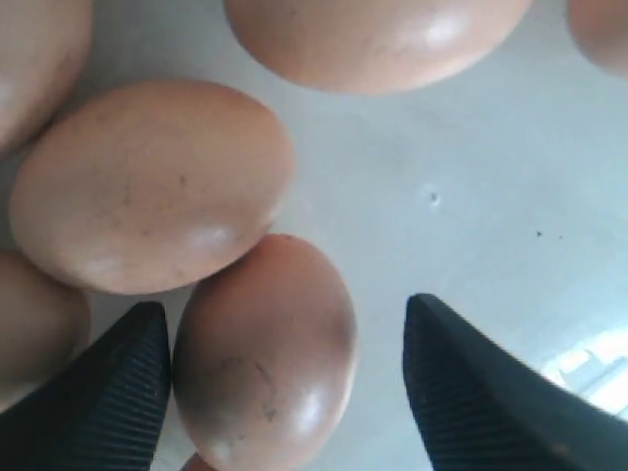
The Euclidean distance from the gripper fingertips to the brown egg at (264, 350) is 0.017 metres.
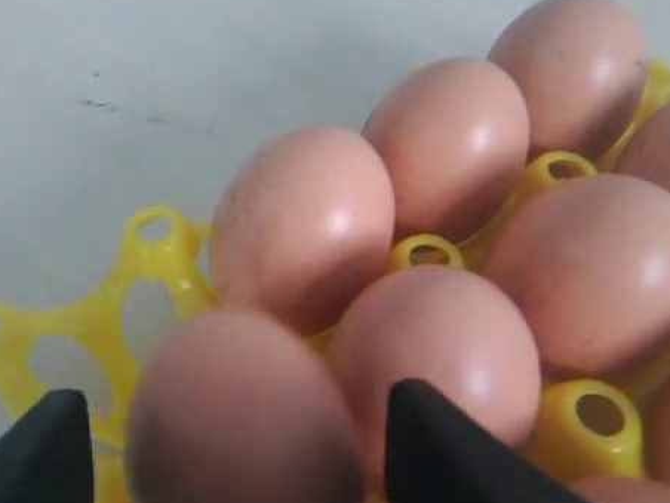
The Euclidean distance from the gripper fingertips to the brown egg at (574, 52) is 0.135 metres.
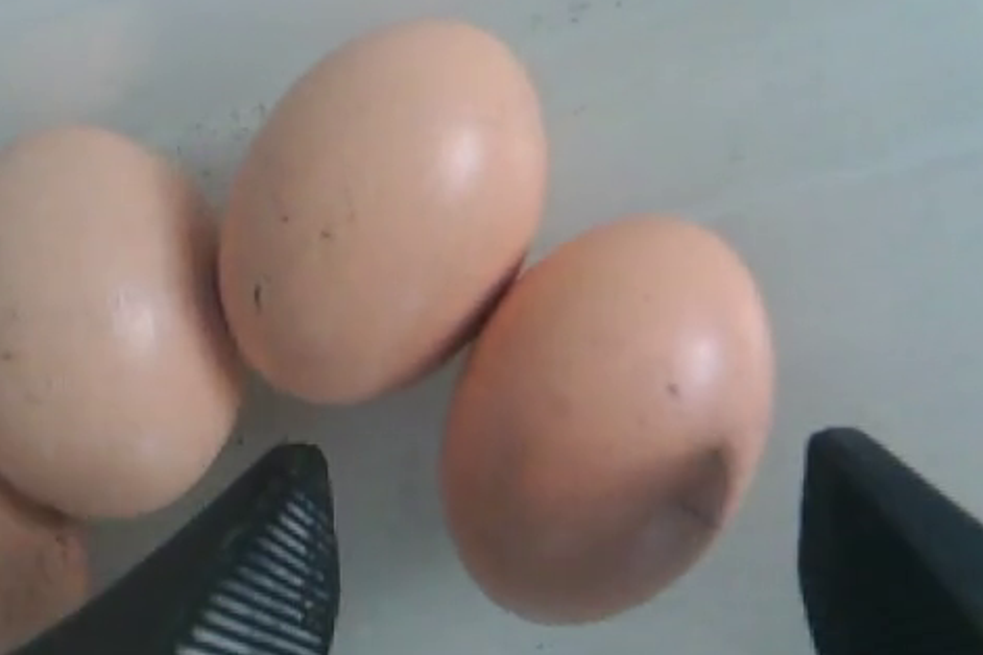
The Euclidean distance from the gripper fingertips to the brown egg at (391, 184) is 0.045 metres.
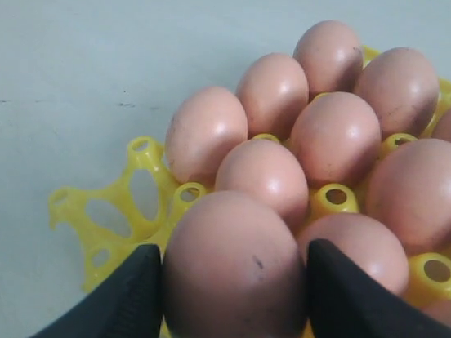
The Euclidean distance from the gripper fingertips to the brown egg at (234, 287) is 0.022 metres.
